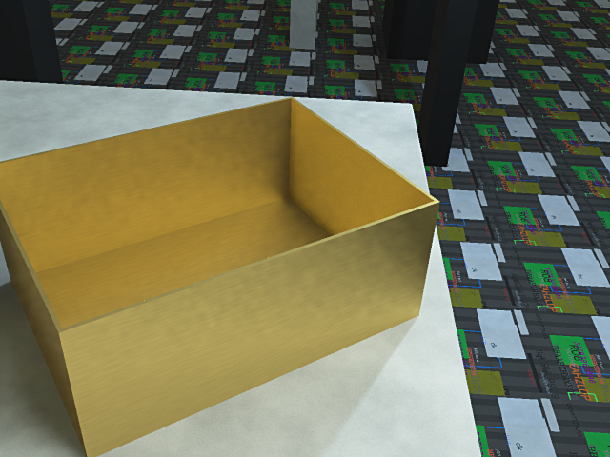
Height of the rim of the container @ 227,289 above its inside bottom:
9.4 cm
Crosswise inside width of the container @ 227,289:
17.4 cm
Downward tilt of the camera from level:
35°
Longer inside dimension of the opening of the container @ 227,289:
23.3 cm
